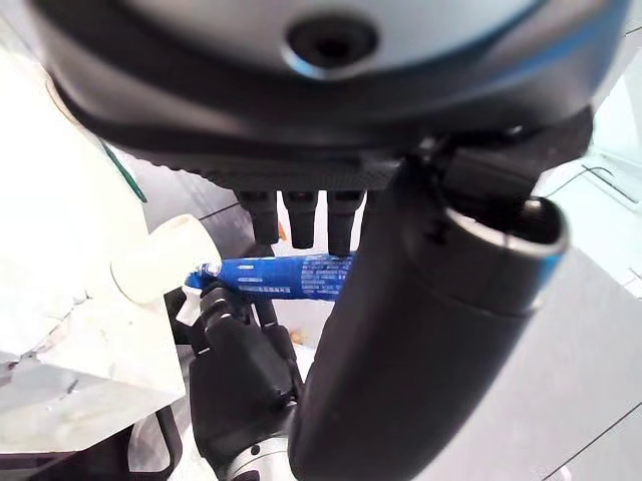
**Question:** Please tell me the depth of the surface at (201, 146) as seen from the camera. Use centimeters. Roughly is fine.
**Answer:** 5 cm.

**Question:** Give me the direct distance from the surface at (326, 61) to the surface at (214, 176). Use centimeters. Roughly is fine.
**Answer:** approx 4 cm

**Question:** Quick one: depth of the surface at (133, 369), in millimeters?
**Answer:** Roughly 335 mm.

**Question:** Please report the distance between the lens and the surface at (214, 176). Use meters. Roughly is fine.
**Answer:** Estimated at 0.07 m.

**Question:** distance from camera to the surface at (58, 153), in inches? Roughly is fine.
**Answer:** Somewhere near 16 in.

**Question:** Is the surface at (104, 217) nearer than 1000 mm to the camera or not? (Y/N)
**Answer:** Y

